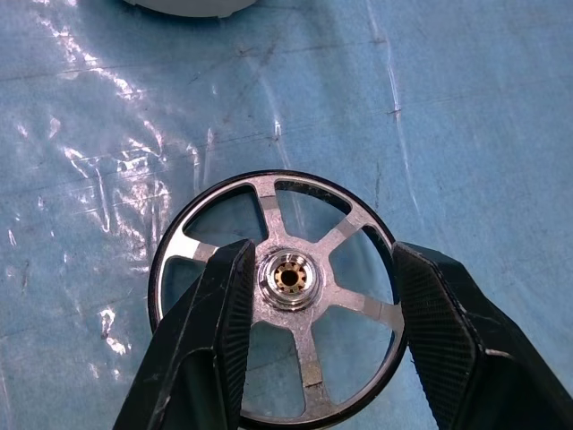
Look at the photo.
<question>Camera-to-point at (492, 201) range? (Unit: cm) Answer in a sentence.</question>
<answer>The depth of the point at (492, 201) is 16.7 cm.</answer>
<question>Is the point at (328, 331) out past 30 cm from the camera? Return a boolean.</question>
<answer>false</answer>
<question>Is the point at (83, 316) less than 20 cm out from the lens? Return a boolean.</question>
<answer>true</answer>
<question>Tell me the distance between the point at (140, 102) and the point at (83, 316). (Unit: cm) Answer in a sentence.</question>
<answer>The Euclidean distance from the point at (140, 102) to the point at (83, 316) measures 7.4 cm.</answer>
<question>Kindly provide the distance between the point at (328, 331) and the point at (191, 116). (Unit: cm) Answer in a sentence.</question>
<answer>The 3D distance between the point at (328, 331) and the point at (191, 116) comes to 9.1 cm.</answer>
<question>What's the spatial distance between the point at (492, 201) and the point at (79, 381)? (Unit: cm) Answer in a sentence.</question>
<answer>The point at (492, 201) and the point at (79, 381) are 18.0 cm apart.</answer>
